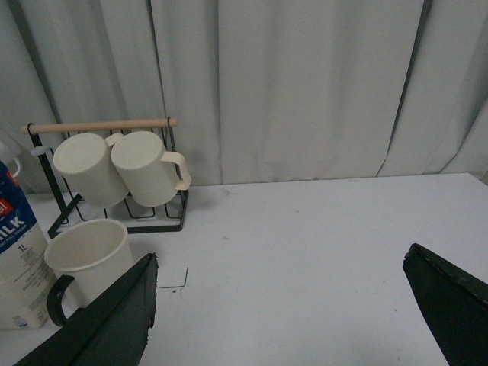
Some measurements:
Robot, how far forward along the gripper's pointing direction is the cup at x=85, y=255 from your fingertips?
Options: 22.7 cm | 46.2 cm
22.7 cm

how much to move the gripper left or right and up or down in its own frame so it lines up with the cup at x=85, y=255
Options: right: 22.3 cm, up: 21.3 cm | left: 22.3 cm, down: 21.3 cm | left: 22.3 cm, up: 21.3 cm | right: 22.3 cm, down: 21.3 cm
left: 22.3 cm, down: 21.3 cm

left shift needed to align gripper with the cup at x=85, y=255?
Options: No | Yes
Yes

